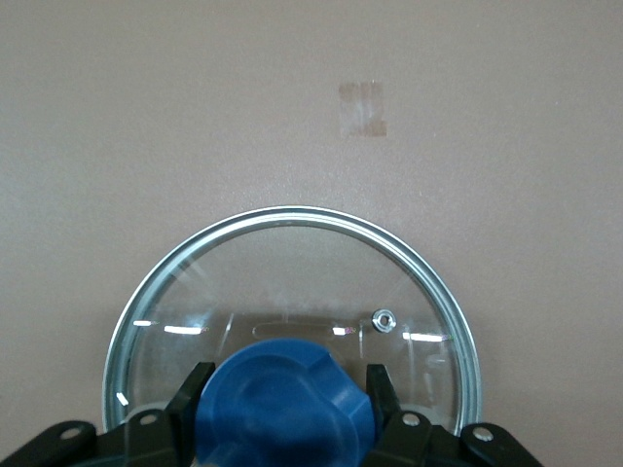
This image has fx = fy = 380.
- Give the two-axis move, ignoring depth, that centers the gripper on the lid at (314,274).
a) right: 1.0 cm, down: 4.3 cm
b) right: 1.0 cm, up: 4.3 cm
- b) right: 1.0 cm, up: 4.3 cm
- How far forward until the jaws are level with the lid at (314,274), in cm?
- 2.2 cm.
